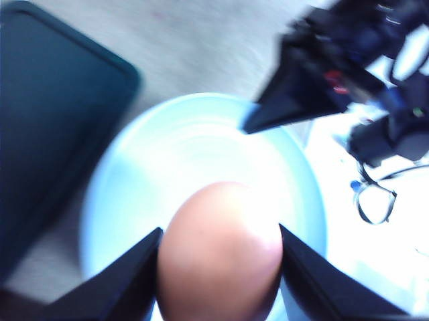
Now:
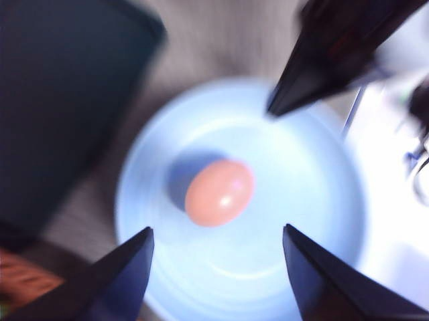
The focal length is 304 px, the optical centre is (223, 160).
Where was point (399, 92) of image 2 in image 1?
[340, 130]
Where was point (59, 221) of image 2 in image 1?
[27, 268]
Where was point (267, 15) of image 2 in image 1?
[227, 60]
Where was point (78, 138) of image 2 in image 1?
[46, 177]
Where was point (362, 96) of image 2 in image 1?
[312, 132]
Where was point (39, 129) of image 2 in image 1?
[3, 170]
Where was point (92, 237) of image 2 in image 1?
[63, 282]
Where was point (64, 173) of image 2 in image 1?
[31, 215]
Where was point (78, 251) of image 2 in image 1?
[48, 298]
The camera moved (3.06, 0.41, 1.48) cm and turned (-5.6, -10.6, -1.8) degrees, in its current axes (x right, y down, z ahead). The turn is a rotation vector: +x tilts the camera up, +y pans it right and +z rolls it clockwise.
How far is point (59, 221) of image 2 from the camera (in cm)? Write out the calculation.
Match in image 1: (27, 268)
Lens distortion: small
Without the rotation = (27, 268) rotated by (5.6, 10.6, 1.8) degrees = (100, 223)
Disparity in x = 100 − 59 = 41 px
Pixels from centre = 100 − 223 = -123 px
Depth = (focal length × move right − pixels from centre × move ahead) ÷ disparity = (304 × 3.06 − (-123) × 1.48) ÷ 41 = (930.24 − (-182.04)) ÷ 41 = 1112.28 ÷ 41 = 27.1 cm
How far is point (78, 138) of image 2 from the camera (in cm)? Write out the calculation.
Match in image 1: (46, 177)
Lens distortion: small
Without the rotation = (46, 177) rotated by (5.6, 10.6, 1.8) degrees = (115, 143)
Disparity in x = 115 − 78 = 37 px
Pixels from centre = 115 − 223 = -108 px
Depth = (focal length × move right − pixels from centre × move ahead) ÷ disparity = (304 × 3.06 − (-108) × 1.48) ÷ 37 = (930.24 − (-159.84)) ÷ 37 = 1090.08 ÷ 37 = 29.5 cm
